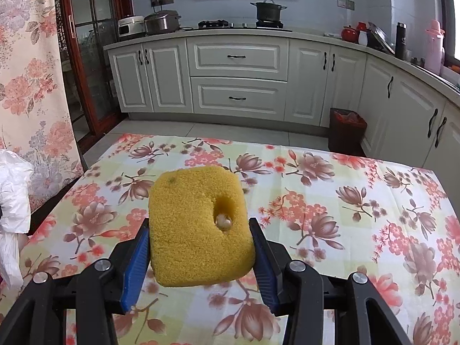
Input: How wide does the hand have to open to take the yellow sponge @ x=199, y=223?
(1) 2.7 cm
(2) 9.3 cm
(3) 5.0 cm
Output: 3
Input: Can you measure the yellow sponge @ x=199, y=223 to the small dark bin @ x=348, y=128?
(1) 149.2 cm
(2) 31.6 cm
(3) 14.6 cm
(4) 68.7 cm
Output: 1
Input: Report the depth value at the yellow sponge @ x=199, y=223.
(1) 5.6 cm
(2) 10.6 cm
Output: 2
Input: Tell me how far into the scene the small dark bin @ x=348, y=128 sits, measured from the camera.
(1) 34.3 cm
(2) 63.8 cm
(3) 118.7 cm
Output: 3
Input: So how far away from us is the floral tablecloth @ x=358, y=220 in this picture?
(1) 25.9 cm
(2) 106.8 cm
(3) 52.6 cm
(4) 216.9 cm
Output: 1
